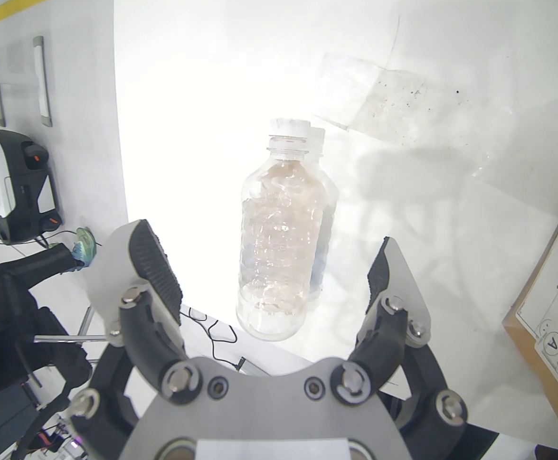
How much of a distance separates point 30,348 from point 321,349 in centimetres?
148.1

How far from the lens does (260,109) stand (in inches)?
7.71

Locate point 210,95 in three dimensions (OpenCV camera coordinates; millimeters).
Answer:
(-64, -127, 207)

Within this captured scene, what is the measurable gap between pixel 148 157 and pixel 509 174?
1.091 feet

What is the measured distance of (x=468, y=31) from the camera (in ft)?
0.438

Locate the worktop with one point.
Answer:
(259, 46)

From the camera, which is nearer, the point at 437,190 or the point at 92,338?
the point at 437,190

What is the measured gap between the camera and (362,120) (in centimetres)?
17.2

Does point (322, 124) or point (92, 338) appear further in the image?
point (92, 338)

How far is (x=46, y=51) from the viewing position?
1.057 metres

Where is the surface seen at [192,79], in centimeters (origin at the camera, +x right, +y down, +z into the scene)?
(-8.3, -14.4, 20.8)

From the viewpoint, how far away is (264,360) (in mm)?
1220

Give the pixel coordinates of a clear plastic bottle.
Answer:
(281, 204)

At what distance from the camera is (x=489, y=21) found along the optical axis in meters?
0.127

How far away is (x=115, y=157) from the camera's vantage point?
3.562 feet

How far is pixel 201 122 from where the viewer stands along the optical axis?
0.720 ft

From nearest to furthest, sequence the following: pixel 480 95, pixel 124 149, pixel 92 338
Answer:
pixel 480 95 → pixel 124 149 → pixel 92 338

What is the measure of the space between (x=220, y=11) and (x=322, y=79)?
109 millimetres

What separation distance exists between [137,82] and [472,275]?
367 millimetres
